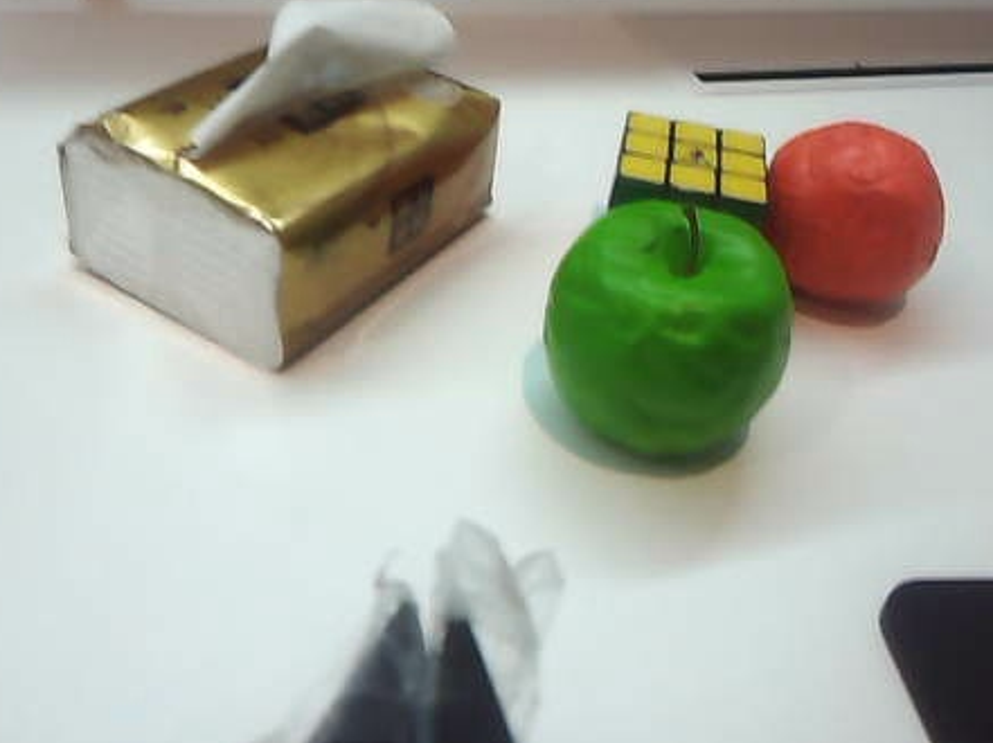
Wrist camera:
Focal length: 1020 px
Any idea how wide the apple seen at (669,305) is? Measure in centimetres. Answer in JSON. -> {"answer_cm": 7.4}
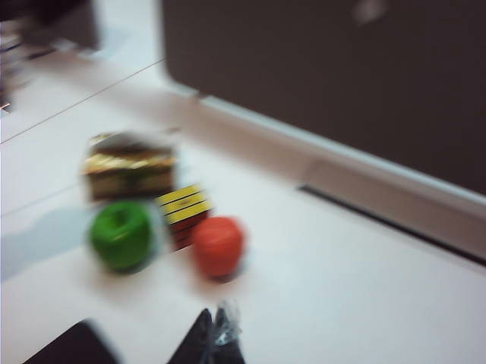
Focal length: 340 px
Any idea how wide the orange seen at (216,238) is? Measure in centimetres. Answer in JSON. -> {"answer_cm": 6.4}
